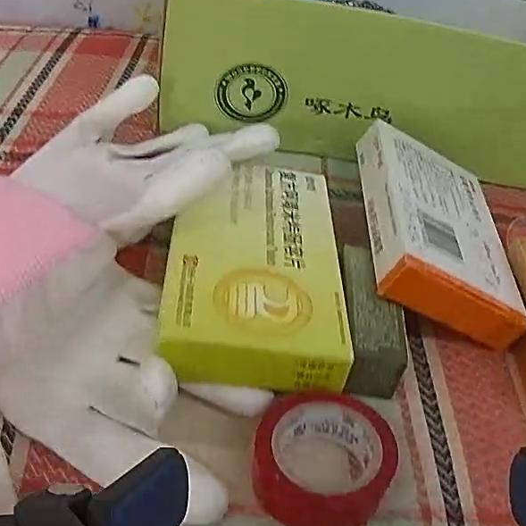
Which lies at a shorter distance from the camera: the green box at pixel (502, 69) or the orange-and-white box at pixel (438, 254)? The orange-and-white box.
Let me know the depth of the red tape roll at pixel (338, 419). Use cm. Approx. 22.5 cm.
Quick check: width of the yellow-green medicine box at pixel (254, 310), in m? Approx. 0.066 m.
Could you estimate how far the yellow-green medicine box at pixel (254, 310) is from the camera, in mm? Approx. 231 mm.
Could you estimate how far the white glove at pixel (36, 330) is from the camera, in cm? Approx. 21.3 cm.
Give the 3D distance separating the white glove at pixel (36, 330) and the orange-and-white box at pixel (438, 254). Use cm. Approx. 15.5 cm.
